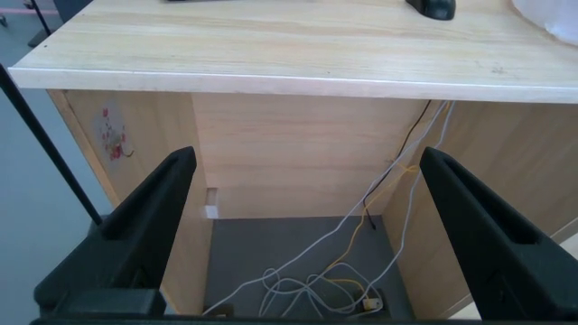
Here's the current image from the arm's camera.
- the spot at pixel column 287, row 253 distance to camera: 45.1 inches
- the spot at pixel column 105, row 28 distance to camera: 13.2 inches
- the spot at pixel column 228, row 127 distance to camera: 35.0 inches
- the spot at pixel column 305, row 274 distance to camera: 43.4 inches
- the spot at pixel column 347, row 292 distance to camera: 42.4 inches
- the spot at pixel column 286, row 291 distance to camera: 41.9 inches
